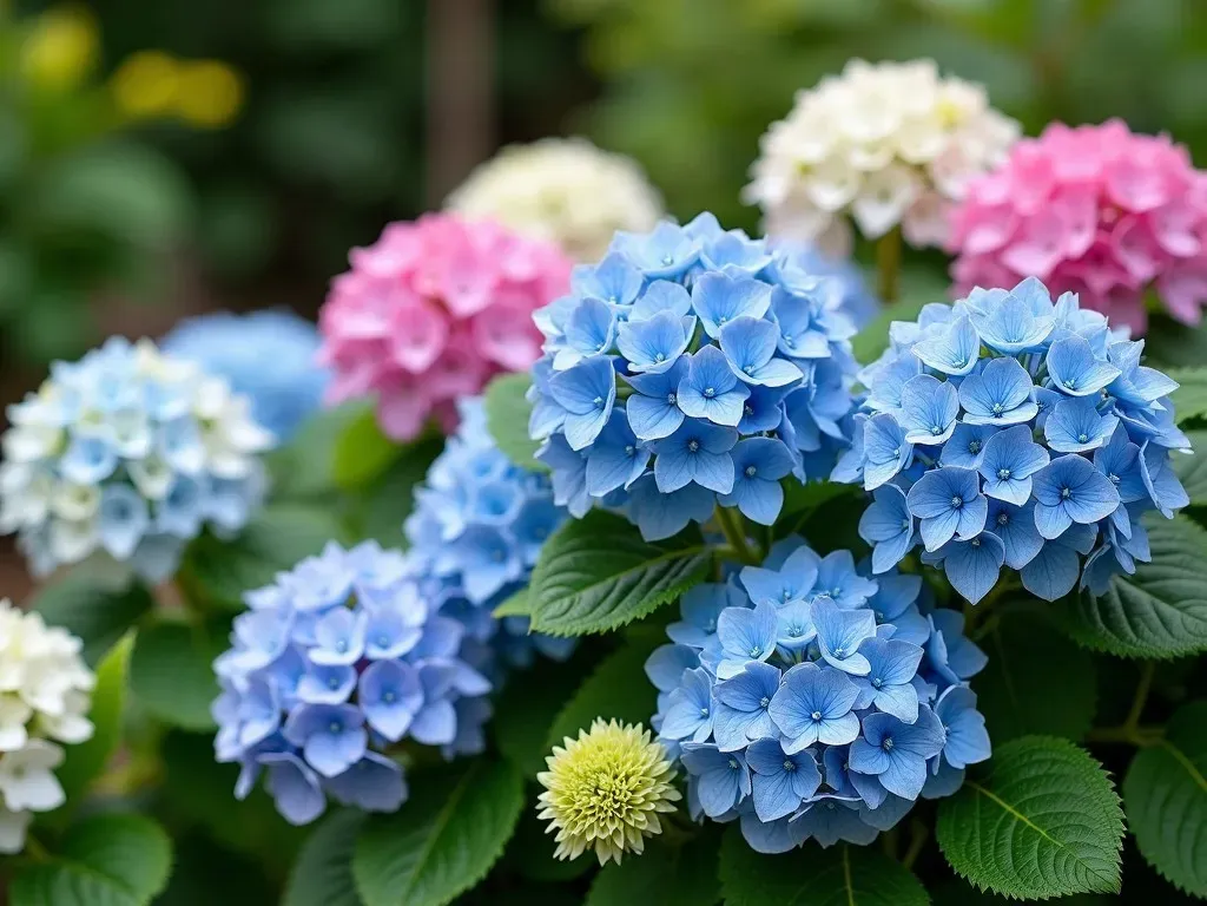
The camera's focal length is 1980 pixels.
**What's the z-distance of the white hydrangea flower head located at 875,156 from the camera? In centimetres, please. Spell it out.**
one hundred seven centimetres

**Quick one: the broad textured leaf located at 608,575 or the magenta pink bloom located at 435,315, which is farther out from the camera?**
the magenta pink bloom

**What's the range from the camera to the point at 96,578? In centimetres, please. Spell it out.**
one hundred ten centimetres

